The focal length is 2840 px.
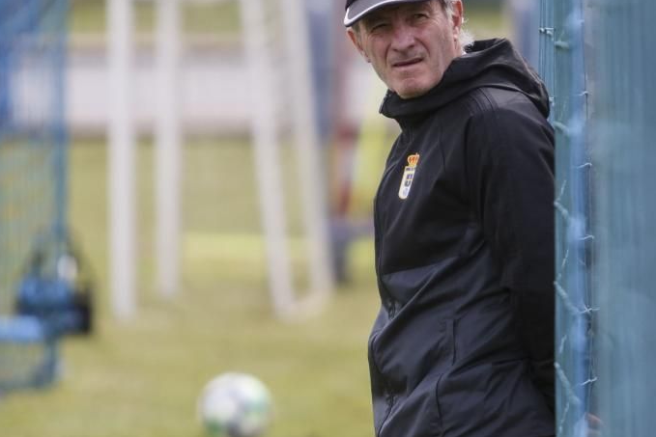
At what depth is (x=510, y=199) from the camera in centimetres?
552

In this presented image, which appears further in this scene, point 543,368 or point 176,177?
point 176,177

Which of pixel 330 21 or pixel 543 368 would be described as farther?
pixel 330 21

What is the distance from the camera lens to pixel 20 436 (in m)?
14.0

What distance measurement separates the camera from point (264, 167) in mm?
19895

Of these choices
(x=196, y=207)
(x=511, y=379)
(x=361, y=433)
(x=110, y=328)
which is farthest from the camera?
(x=196, y=207)

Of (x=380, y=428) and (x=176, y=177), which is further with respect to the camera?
(x=176, y=177)

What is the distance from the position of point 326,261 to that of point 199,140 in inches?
682

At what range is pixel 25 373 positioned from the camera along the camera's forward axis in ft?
52.5

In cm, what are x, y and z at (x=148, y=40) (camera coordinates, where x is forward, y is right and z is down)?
(5265, -333, -330)

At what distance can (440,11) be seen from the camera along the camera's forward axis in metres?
5.89

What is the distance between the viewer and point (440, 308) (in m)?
5.76

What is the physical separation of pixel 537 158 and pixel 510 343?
1.24ft

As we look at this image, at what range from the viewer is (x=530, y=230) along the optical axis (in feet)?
18.2

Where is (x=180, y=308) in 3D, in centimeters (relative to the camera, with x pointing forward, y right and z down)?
(2044, -106, 65)

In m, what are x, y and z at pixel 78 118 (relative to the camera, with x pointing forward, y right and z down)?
(42.91, -3.77, -1.52)

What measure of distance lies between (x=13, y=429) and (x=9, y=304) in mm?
2909

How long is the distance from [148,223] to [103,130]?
1334 centimetres

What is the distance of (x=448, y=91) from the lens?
5767 mm

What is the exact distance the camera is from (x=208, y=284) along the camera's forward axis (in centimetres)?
2214

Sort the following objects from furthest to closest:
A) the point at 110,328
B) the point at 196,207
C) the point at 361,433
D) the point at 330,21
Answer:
1. the point at 196,207
2. the point at 330,21
3. the point at 110,328
4. the point at 361,433

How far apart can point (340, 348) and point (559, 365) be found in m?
12.6

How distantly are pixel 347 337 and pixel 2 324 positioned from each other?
133 inches
